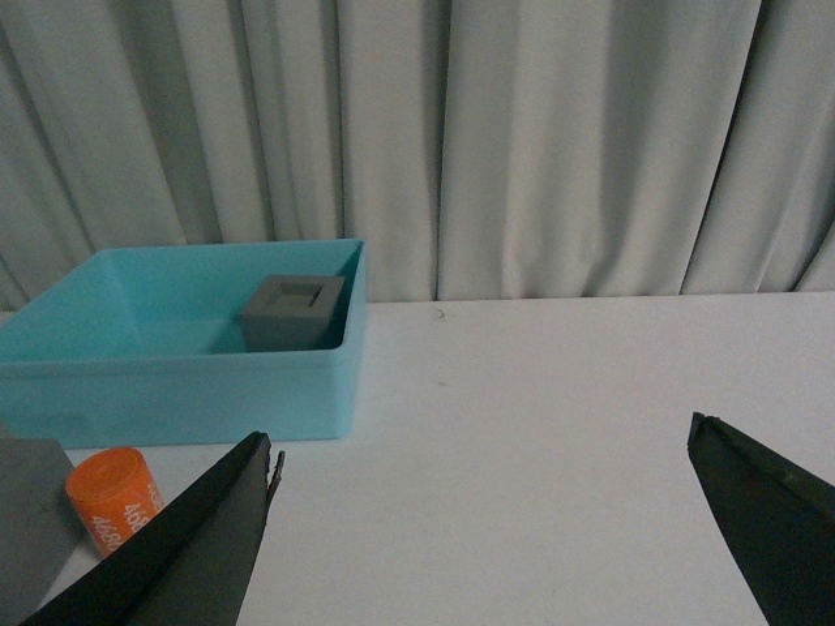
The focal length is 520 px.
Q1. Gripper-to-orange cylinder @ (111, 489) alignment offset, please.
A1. 8.1 in to the left; 7.5 in down

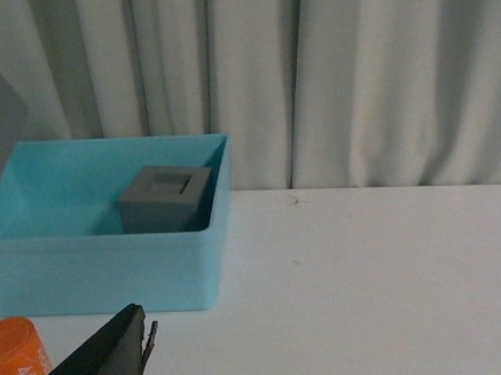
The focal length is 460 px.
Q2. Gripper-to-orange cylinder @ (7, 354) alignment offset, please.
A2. 8.0 in to the left; 7.5 in down

